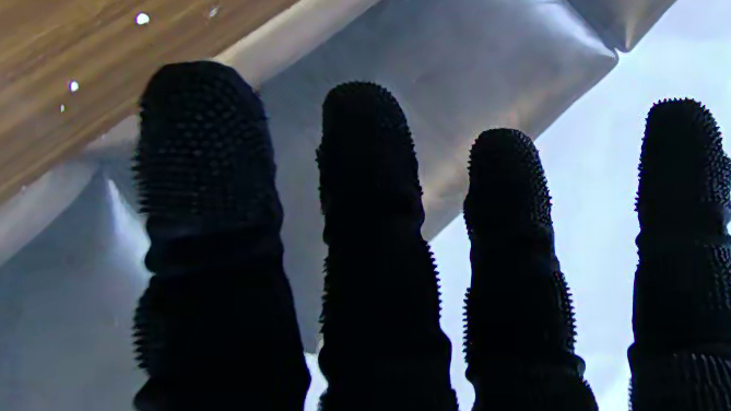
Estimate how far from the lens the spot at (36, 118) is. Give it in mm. around 372 mm
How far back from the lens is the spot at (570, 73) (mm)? around 556 mm
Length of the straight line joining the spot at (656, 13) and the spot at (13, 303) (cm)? around 65.8 cm
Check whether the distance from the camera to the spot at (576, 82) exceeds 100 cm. nope
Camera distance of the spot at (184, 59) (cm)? around 44.3 cm
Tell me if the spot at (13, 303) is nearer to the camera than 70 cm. yep
